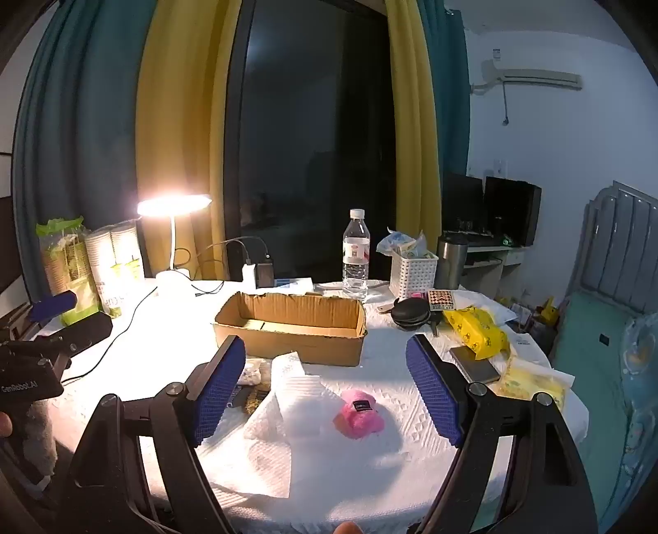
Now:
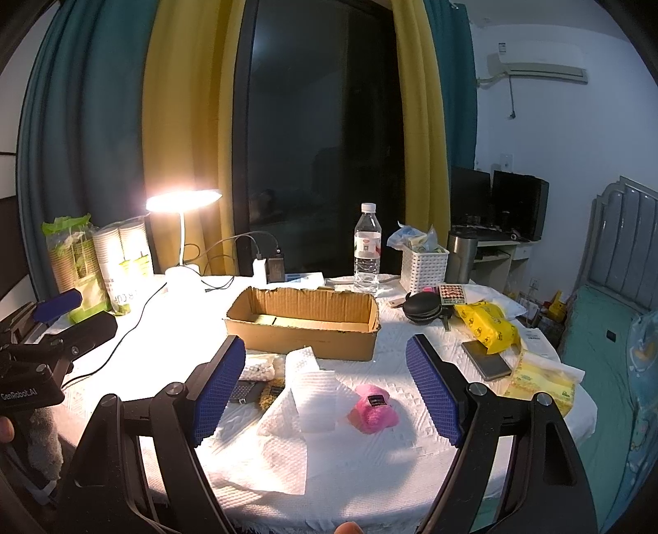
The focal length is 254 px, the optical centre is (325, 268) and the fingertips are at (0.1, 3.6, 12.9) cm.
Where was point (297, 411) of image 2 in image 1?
[281, 415]
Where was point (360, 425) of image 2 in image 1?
[345, 430]
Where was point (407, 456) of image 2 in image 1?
[393, 462]
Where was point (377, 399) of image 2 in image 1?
[363, 404]
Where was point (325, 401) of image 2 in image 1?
[310, 406]
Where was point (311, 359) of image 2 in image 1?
[297, 364]
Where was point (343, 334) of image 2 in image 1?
[330, 339]
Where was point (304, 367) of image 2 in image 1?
[289, 372]
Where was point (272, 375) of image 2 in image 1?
[258, 379]
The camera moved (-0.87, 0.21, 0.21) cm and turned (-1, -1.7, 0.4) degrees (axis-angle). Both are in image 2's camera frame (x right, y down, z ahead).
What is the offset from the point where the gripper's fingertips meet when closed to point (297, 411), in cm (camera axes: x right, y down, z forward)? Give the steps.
Match in image 1: (281, 415)
Lens distortion: too large to triangulate
Depth by eye: about 24.1 cm
Right of the camera: about -3.0 cm
Down from the camera: about 15.3 cm
From the fingertips = (right, down, depth) - fingertips = (-3.0, 15.3, 24.1) - (0.1, 3.6, 12.9) = (-3.1, 11.7, 11.2) cm
Between the fingers? no
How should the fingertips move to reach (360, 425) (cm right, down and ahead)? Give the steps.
Match in image 1: (345, 430)
Lens distortion: too large to triangulate
Depth by eye: about 27.3 cm
Right of the camera: about 4.4 cm
Down from the camera: about 19.7 cm
From the fingertips = (right, down, depth) - fingertips = (4.4, 19.7, 27.3) - (0.1, 3.6, 12.9) = (4.3, 16.1, 14.4) cm
Between the fingers? no
